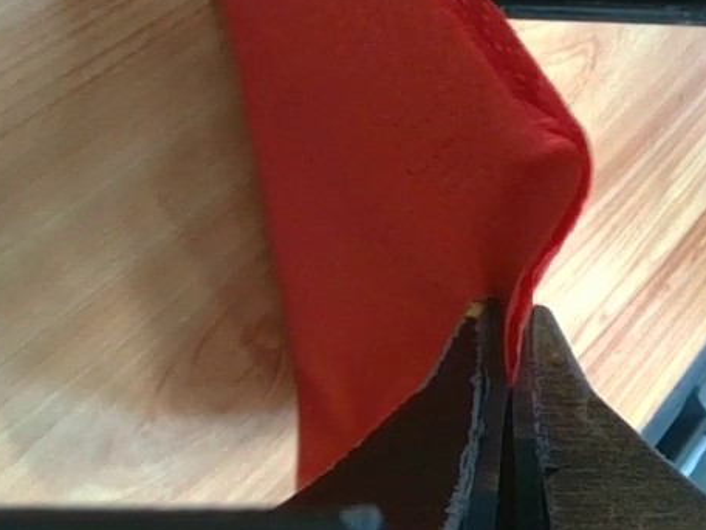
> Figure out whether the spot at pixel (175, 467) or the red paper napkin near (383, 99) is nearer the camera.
the red paper napkin near (383, 99)
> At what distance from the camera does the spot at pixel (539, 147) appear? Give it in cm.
11.6 cm
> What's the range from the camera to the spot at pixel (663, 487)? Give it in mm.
80 mm
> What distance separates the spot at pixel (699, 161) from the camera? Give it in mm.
322 mm
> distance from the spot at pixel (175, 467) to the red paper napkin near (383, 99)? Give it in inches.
3.6 in
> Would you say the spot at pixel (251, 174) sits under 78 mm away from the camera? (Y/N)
N
